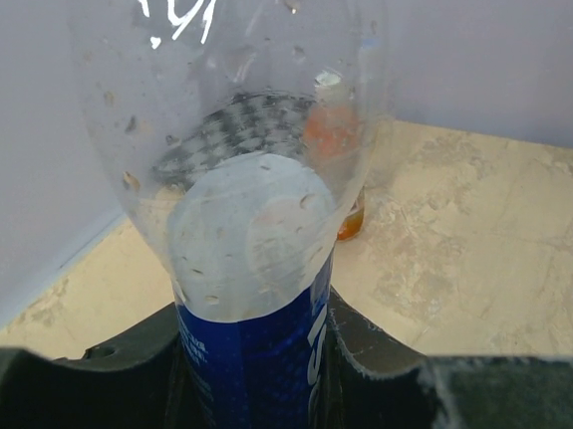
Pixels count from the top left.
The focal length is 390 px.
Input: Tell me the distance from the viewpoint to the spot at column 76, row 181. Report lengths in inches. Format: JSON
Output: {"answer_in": 22.7}
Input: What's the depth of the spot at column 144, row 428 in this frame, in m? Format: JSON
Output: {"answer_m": 0.062}
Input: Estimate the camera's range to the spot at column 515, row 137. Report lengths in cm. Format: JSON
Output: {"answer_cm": 65.0}
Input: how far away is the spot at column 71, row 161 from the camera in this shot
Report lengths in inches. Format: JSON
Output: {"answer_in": 22.2}
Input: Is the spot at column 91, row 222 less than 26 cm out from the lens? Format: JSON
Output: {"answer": false}
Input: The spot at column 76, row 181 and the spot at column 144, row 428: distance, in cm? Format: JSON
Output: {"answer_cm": 59.8}
